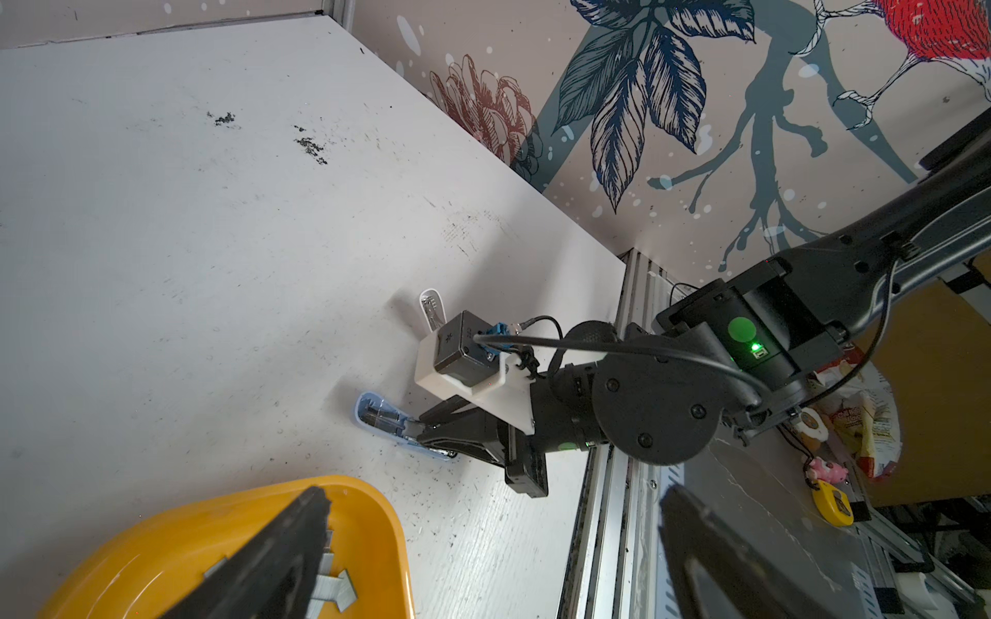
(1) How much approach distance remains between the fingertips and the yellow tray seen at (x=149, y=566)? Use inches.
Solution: around 2.2 in
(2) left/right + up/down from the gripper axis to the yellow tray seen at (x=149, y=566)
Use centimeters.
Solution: left 19.4 cm / down 12.7 cm
